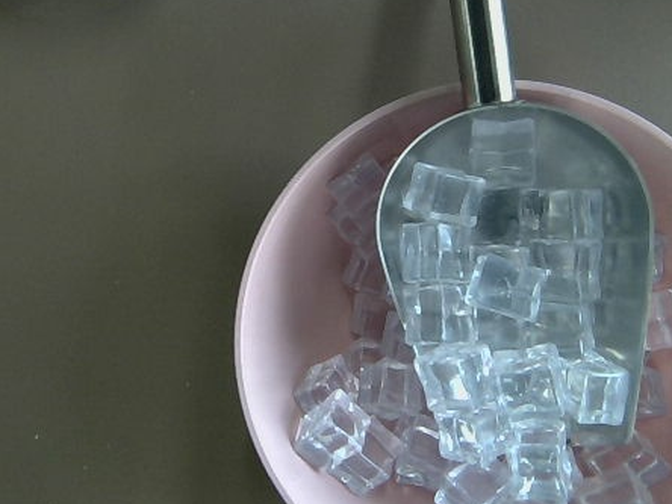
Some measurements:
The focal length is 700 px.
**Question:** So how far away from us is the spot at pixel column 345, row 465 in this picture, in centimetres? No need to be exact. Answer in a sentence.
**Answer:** Relative to the camera, the spot at pixel column 345, row 465 sits at a depth of 30 centimetres.

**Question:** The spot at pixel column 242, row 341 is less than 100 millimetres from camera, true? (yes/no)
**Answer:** No.

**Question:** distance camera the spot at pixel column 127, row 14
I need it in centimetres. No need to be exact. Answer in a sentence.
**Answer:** The spot at pixel column 127, row 14 has a depth from the camera of 38 centimetres.

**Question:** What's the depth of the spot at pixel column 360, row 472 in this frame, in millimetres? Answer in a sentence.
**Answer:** The spot at pixel column 360, row 472 has a depth from the camera of 301 millimetres.

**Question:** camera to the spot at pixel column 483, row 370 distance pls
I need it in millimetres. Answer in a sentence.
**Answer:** The distance from the camera to the spot at pixel column 483, row 370 is 273 millimetres.

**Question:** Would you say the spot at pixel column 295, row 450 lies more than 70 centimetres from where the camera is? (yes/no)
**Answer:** No.

